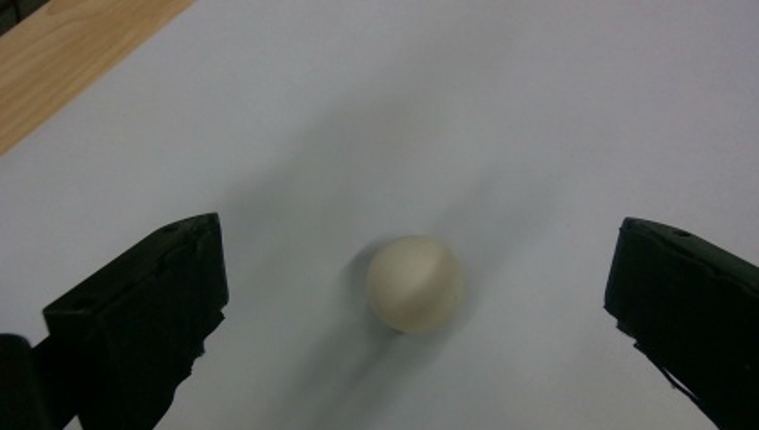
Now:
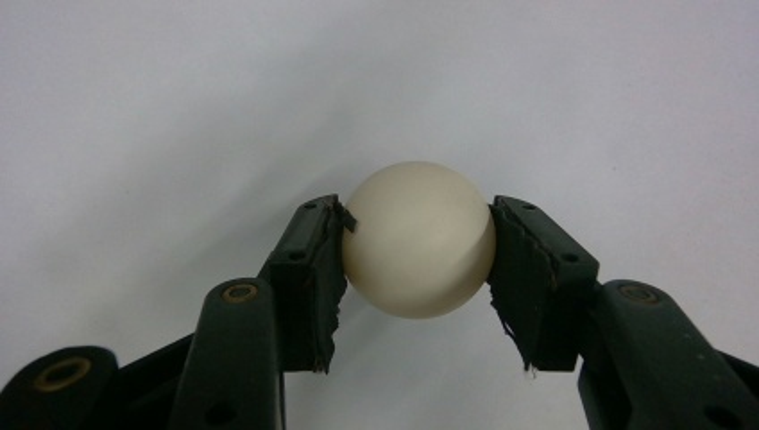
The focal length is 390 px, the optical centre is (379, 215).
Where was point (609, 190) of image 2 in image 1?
[566, 243]
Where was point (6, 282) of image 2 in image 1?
hidden
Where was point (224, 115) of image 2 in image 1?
[242, 205]
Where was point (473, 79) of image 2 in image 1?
[443, 160]
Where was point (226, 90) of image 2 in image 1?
[243, 184]
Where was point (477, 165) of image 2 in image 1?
[452, 231]
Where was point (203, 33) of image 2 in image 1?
[223, 140]
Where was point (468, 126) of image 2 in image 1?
[442, 199]
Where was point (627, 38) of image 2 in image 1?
[566, 117]
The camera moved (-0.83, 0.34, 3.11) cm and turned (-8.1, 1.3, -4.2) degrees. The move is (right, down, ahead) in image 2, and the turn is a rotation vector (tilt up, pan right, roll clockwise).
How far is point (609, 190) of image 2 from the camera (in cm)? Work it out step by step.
In image 1: (566, 243)
Lens distortion: small
With the camera's turn undone = (566, 243) rotated by (8.1, -1.3, 4.2) degrees = (554, 201)
Parallax in x = 554 − 609 = -55 px
Pixels from centre = 554 − 379 = 175 px
Depth = (focal length × move right − pixels from centre × move ahead) / parallax = (390 × (-0.83) − 175 × 3.11) / (-55) = (-323.7 − 544.25) / (-55) = -867.95 / (-55) = 15.8 cm
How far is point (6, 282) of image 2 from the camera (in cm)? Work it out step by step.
In image 1: hidden, so can't triangulate
Depth by eye ≈ 15.1 cm
